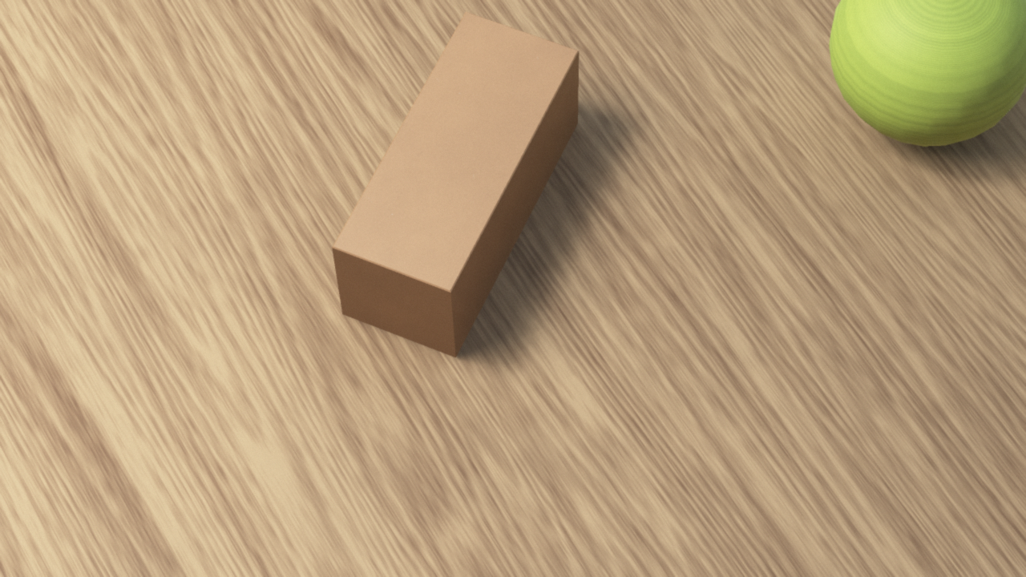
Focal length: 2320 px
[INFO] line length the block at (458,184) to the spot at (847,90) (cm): 14.6
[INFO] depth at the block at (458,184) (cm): 78.8
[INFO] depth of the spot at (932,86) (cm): 79.9
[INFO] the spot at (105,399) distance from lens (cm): 79.9
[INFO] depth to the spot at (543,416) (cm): 79.3
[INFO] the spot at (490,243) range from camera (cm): 79.4
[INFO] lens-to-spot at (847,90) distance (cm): 82.3
